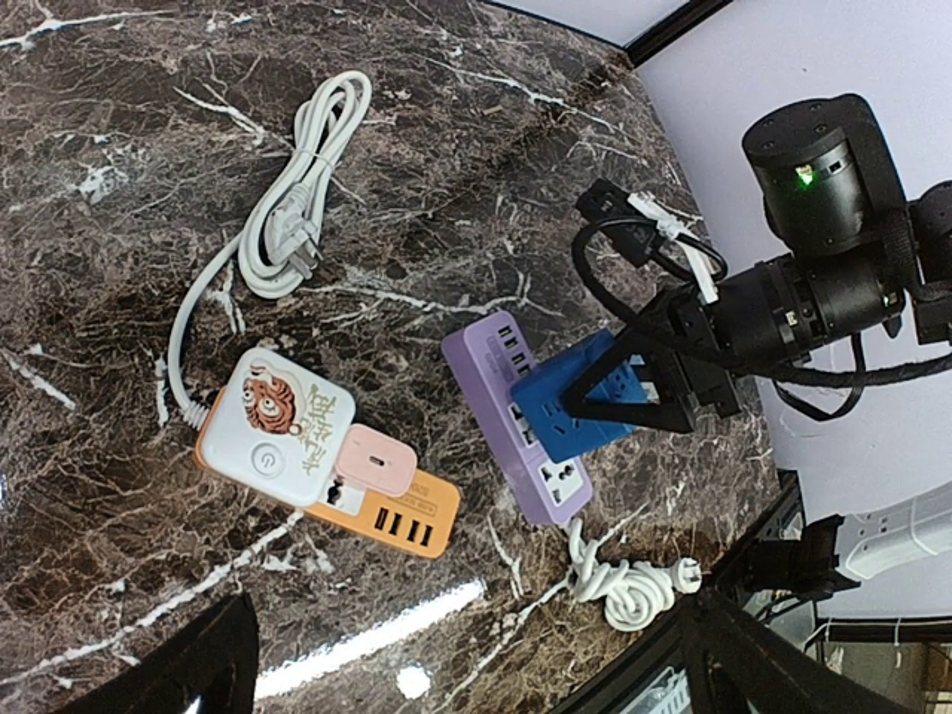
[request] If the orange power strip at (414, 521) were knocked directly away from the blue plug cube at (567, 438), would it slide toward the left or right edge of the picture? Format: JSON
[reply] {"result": "left"}
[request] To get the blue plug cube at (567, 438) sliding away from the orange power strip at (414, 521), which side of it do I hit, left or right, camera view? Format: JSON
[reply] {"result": "left"}
